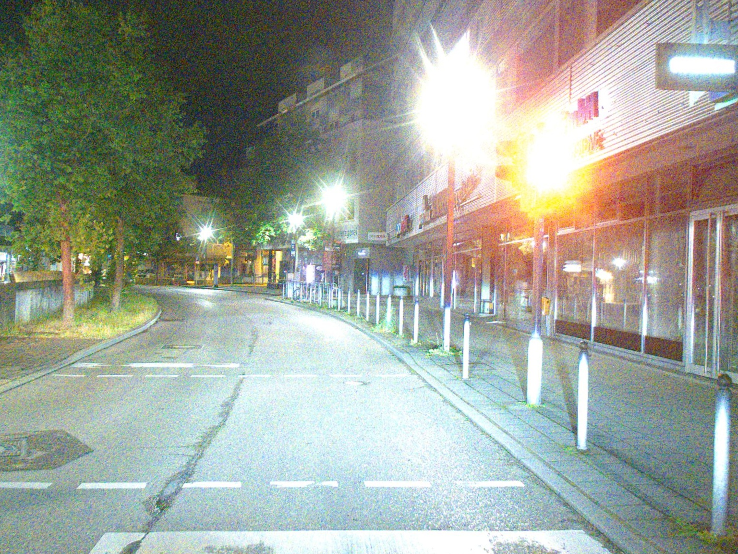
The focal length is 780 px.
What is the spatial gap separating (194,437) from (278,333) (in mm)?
13080

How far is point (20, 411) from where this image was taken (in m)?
8.57

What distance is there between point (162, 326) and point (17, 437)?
15.5 m

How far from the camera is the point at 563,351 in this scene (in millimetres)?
15244

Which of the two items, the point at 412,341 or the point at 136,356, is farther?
the point at 412,341

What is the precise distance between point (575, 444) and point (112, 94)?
12.9 m

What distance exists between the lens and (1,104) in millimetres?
15373

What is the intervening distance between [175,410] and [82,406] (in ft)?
3.52

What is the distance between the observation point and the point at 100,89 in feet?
54.5

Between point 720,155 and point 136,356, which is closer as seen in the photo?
point 720,155

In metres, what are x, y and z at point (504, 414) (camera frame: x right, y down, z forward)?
(1.47, 1.43, 8.48)

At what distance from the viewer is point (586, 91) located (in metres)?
13.4

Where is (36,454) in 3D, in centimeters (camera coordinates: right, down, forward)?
(-281, 143, 647)

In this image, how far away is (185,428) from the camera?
769cm

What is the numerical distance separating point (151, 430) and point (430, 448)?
2781 mm

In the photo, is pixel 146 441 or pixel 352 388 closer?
pixel 146 441

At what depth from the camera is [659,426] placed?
7.78 meters

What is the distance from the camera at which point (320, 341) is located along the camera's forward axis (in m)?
17.6

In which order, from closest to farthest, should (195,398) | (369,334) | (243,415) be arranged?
(243,415) → (195,398) → (369,334)

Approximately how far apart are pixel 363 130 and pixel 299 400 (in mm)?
42490

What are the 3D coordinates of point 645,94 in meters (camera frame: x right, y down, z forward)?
(3.90, -2.45, 11.09)

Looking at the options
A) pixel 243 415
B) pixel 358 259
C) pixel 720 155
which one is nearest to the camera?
pixel 243 415

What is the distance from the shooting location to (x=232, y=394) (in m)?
10.1
